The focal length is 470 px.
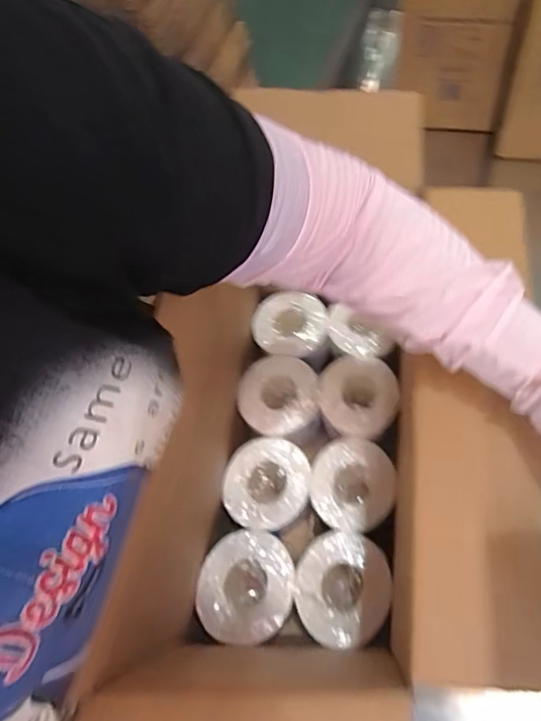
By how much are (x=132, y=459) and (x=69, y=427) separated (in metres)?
0.036

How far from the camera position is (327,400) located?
23.04 inches

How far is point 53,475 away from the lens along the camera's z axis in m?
0.212

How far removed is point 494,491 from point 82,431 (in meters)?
0.267

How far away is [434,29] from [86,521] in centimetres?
86.1

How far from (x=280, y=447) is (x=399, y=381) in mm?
163

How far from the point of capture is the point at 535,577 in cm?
30.1

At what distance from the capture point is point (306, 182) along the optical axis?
0.891 feet

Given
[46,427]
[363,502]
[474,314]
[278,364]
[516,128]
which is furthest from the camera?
[516,128]

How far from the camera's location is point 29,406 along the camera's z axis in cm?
19.9

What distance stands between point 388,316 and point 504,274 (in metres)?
0.086

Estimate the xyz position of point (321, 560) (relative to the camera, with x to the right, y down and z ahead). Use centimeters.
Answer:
(6.4, 20.0, 53.6)

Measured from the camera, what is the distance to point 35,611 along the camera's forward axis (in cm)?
21.9

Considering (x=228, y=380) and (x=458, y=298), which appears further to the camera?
(x=228, y=380)

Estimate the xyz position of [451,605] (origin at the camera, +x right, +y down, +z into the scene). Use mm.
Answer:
(121, 153, 318)

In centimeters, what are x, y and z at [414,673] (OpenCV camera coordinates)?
(9.3, 18.3, 30.9)

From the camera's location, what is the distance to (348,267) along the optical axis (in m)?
0.318

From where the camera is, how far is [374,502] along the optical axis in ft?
1.821

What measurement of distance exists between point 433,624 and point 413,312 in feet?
0.645

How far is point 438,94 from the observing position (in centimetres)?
81.6

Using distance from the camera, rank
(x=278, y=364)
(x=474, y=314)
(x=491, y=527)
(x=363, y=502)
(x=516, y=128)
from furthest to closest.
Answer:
(x=516, y=128) > (x=278, y=364) > (x=363, y=502) > (x=491, y=527) > (x=474, y=314)

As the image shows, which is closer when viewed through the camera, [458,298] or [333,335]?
[458,298]

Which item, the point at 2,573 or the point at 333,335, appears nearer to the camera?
the point at 2,573
